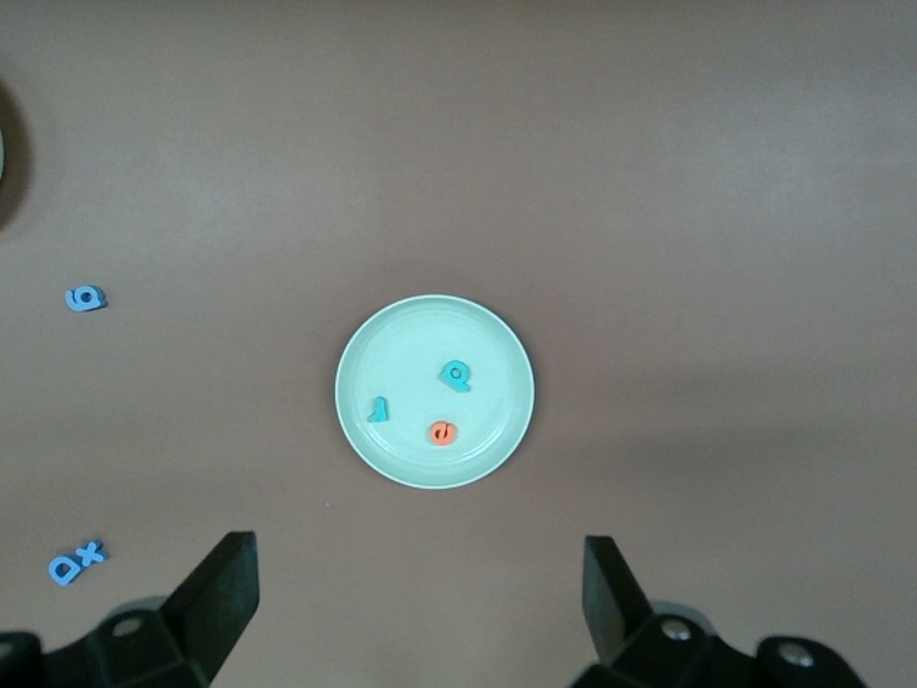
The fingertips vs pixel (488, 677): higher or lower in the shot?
Higher.
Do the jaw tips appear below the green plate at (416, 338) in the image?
Yes.
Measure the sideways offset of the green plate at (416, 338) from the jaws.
Left: 3.2 centimeters.
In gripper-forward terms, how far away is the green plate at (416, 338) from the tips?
40.5 centimeters.
